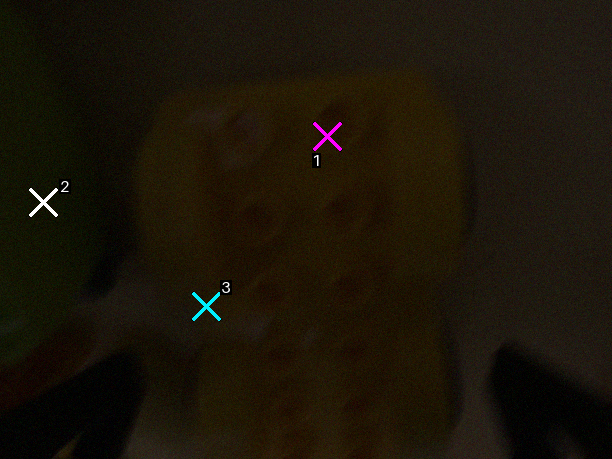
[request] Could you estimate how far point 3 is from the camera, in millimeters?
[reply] 82
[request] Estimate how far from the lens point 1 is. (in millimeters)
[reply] 69
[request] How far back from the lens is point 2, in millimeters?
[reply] 59
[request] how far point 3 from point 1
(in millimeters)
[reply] 45
